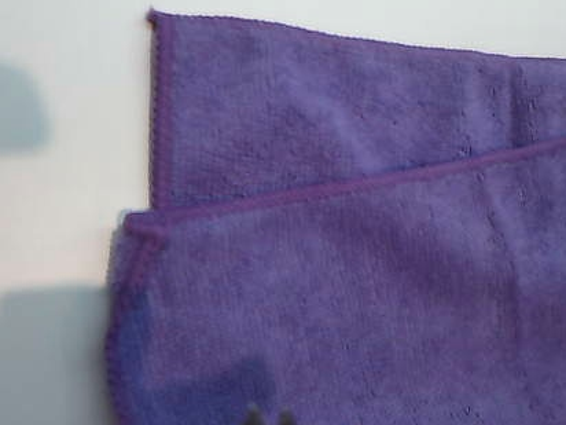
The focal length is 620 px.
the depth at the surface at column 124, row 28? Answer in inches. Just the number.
7.6
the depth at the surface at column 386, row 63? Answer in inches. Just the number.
8.9
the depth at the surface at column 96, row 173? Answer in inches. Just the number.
7.5
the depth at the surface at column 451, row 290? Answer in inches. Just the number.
8.9
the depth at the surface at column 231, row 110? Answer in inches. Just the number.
7.6
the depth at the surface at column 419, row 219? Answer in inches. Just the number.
8.6
